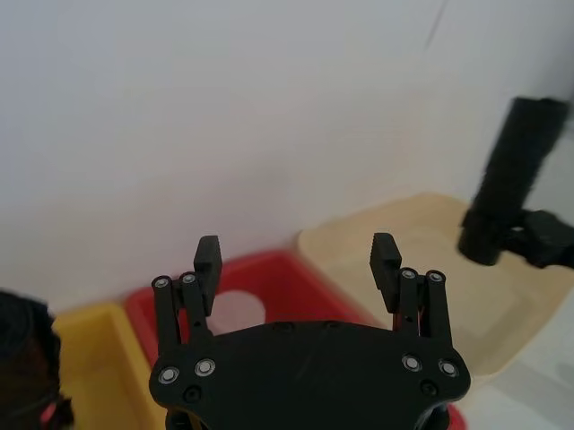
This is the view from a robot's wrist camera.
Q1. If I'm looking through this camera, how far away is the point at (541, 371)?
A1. Roughly 0.435 meters from the viewpoint.

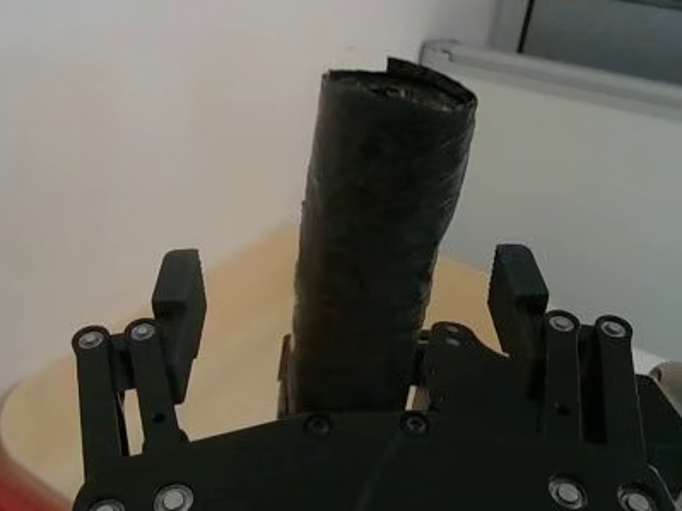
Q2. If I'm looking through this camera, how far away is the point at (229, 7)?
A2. Roughly 0.446 meters from the viewpoint.

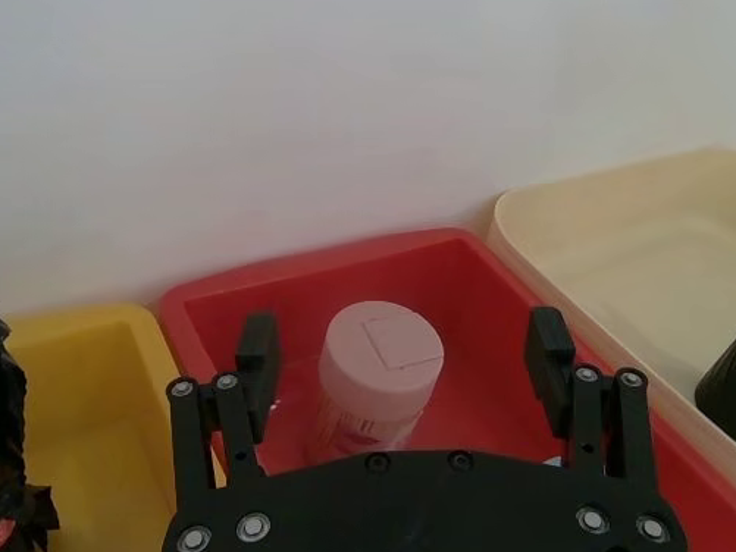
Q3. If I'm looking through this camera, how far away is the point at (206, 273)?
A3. Roughly 0.266 meters from the viewpoint.

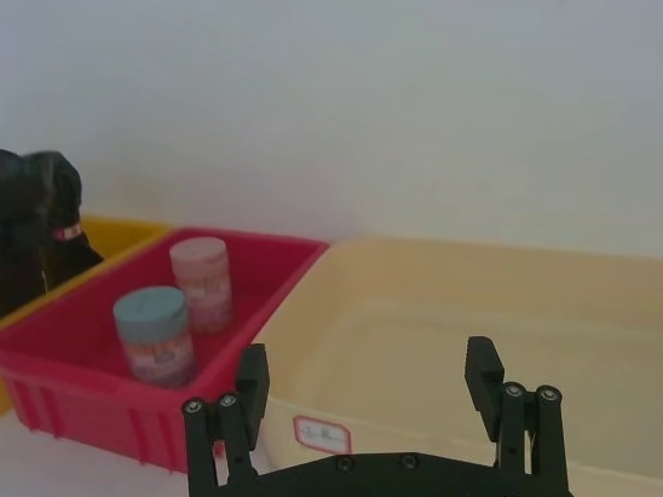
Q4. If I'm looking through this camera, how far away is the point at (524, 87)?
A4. Roughly 0.381 meters from the viewpoint.

